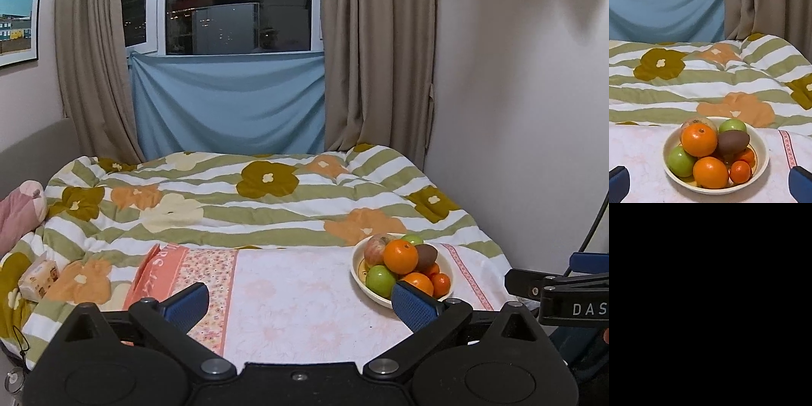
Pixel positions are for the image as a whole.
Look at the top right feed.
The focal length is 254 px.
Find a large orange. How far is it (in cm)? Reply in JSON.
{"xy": [698, 140], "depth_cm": 40.3}
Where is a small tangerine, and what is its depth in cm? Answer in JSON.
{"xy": [740, 171], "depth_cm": 39.3}
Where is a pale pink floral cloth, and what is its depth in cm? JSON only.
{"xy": [649, 199], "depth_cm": 40.7}
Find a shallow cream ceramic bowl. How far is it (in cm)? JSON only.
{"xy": [760, 163], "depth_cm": 45.5}
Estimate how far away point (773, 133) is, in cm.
54.8
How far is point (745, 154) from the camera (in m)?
0.447
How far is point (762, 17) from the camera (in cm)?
131.8
